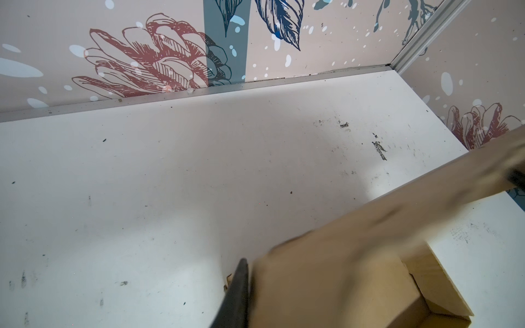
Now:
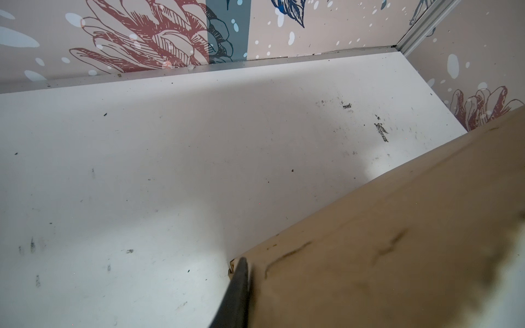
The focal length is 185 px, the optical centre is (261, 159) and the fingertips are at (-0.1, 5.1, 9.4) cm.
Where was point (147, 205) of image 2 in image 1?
[143, 233]
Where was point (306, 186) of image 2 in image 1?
[305, 208]
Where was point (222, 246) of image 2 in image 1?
[219, 274]
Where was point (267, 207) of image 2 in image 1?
[265, 231]
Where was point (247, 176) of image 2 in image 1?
[245, 199]
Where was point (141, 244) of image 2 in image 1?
[135, 275]
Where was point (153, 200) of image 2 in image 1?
[149, 227]
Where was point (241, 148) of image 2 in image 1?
[239, 171]
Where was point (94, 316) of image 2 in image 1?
out of view
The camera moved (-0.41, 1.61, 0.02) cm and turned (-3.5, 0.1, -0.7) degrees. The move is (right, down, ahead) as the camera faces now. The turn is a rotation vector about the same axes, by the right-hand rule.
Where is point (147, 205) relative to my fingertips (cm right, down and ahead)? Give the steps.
In image 1: (143, 233)
Lens distortion: small, but non-square pixels can throw off triangulation
Estimated depth ≈ 24.7 cm
Right of the camera ≈ -15.2 cm
Down from the camera ≈ 5.8 cm
Offset = (right, down, depth) - fingertips = (-15.2, 5.8, 24.7) - (-0.1, 5.1, 9.4) = (-15.1, 0.7, 15.3) cm
Between the fingers? no
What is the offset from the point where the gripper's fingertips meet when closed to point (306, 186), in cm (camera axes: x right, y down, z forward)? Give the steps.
In image 1: (305, 208)
Lens distortion: small, but non-square pixels can throw off triangulation
Estimated depth ≈ 31.5 cm
Right of the camera ≈ 7.7 cm
Down from the camera ≈ 4.2 cm
Offset = (right, down, depth) - fingertips = (7.7, 4.2, 31.5) - (-0.1, 5.1, 9.4) = (7.8, -0.9, 22.1) cm
Between the fingers? no
